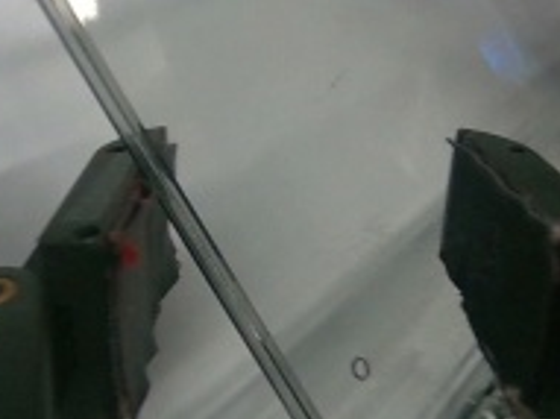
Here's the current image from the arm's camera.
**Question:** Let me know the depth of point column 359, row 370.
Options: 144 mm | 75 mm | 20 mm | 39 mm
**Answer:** 144 mm

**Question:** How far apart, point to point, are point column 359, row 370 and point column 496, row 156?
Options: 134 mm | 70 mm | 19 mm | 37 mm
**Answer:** 70 mm

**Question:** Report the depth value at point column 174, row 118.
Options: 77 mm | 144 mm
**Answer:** 144 mm

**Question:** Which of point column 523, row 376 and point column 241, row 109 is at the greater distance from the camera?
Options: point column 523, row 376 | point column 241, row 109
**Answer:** point column 241, row 109

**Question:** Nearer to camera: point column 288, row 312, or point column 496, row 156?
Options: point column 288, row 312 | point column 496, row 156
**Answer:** point column 496, row 156

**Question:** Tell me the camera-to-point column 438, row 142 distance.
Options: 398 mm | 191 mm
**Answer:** 191 mm

